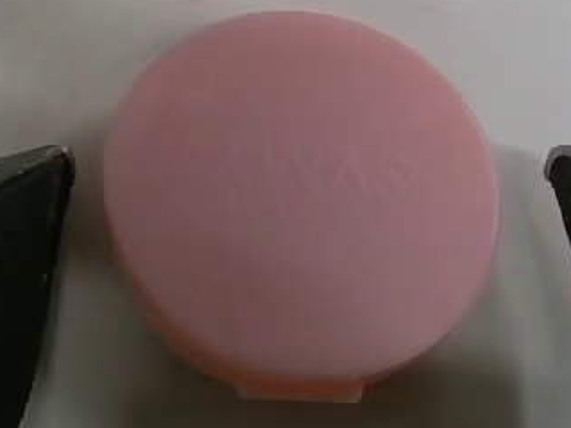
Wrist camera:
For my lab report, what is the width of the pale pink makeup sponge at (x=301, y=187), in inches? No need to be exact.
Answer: 2 in
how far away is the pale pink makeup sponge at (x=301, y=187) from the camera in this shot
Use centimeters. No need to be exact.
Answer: 8 cm
